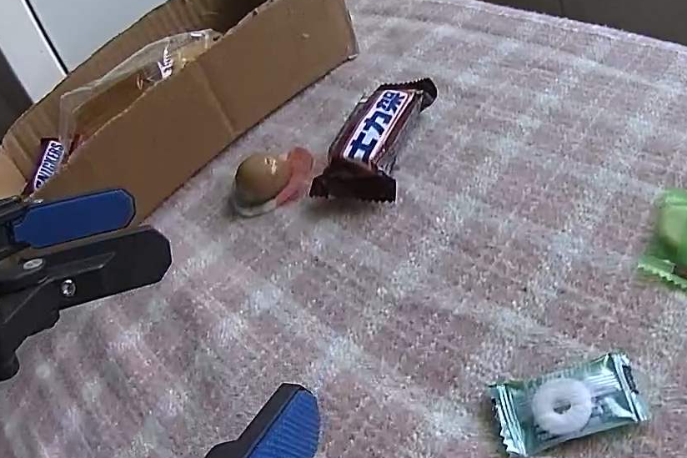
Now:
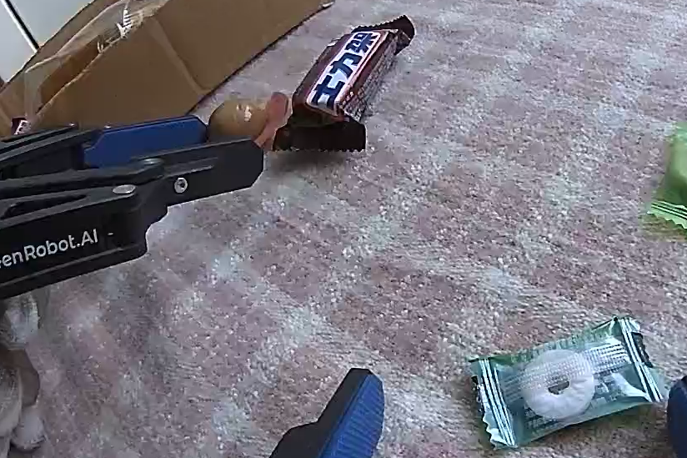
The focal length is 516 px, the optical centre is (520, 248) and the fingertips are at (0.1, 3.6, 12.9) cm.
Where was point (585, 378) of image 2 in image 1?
[584, 401]
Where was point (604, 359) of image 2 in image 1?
[599, 387]
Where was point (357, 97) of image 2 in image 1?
[388, 153]
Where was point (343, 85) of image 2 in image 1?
[376, 142]
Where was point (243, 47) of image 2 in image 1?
[274, 93]
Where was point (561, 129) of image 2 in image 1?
[566, 191]
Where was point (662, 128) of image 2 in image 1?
[652, 191]
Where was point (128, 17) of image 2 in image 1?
[168, 56]
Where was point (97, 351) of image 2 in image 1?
[141, 368]
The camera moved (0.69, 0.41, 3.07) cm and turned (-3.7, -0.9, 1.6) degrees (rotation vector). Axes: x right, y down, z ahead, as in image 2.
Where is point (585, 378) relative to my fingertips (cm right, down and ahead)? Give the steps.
Match in image 1: (584, 401)
Lens distortion: too large to triangulate
Depth ≈ 12.4 cm
Right of the camera = (x - centre x) · depth / focal length = (585 - 520) · 12.4 / 516 = 1.6 cm
Down from the camera = (y - centre y) · depth / focal length = (378 - 248) · 12.4 / 516 = 3.1 cm
From the fingertips = (right, down, depth) - fingertips = (1.6, 3.1, 12.4) - (0.1, 3.6, 12.9) = (1.5, -0.5, -0.5) cm
Is that point where the fingertips would close? yes
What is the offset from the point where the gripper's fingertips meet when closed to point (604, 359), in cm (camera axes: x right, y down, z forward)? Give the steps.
Match in image 1: (599, 387)
Lens distortion: too large to triangulate
Depth ≈ 12.6 cm
Right of the camera = (x - centre x) · depth / focal length = (604 - 520) · 12.6 / 516 = 2.1 cm
Down from the camera = (y - centre y) · depth / focal length = (359 - 248) · 12.6 / 516 = 2.7 cm
From the fingertips = (right, down, depth) - fingertips = (2.1, 2.7, 12.6) - (0.1, 3.6, 12.9) = (2.0, -0.9, -0.3) cm
Is that point where the fingertips would close? yes
